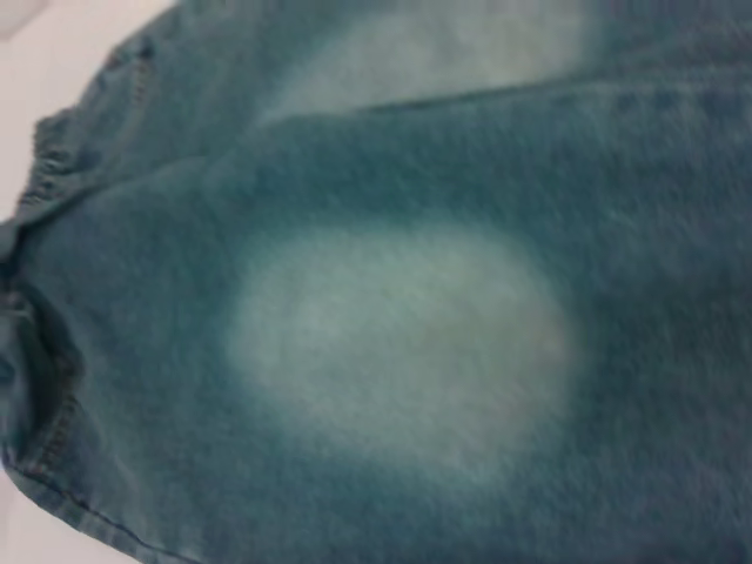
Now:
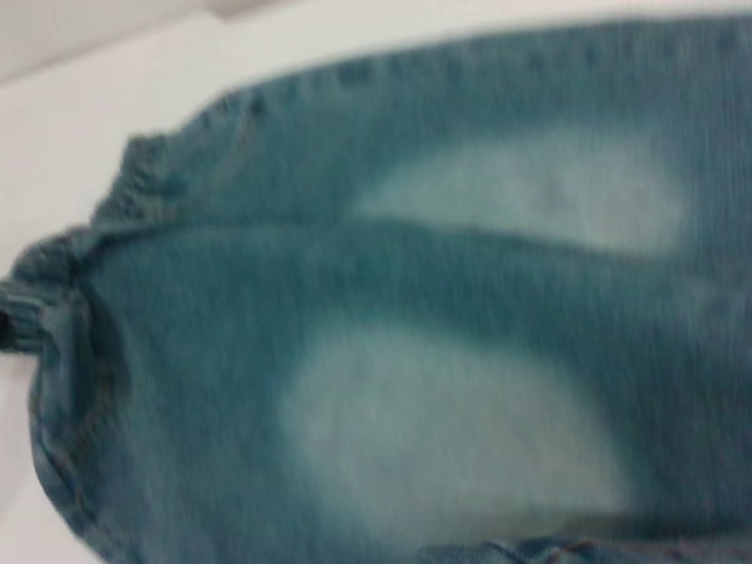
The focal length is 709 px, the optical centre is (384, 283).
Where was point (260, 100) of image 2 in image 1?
[148, 43]
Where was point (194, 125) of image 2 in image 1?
[91, 90]
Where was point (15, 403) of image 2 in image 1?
out of view
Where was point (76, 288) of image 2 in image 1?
[14, 290]
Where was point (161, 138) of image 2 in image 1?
[64, 112]
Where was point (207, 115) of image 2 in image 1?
[101, 77]
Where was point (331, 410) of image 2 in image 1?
[276, 335]
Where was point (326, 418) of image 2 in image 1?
[272, 345]
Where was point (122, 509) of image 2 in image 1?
[103, 489]
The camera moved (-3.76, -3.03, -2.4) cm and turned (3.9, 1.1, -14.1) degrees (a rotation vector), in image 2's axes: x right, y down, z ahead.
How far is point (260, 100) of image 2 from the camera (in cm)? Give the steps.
Same point in image 1: (148, 43)
Lens distortion: small
Without the rotation = (148, 43) rotated by (-3.9, -1.1, 14.1) degrees = (197, 43)
Parallax in x = 197 − 260 = -63 px
Pixels from centre = 197 − 384 = -187 px
Depth = (focal length × move right − pixels from centre × move ahead) ÷ parallax = (709 × (-3.76) − (-187) × (-2.4)) ÷ (-63) = (-2665.84 − 448.8) ÷ (-63) = -3114.64 ÷ (-63) = 49.4 cm
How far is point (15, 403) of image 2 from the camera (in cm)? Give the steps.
Same point in image 1: out of view, so can't triangulate
Depth by eye ≈ 49.9 cm
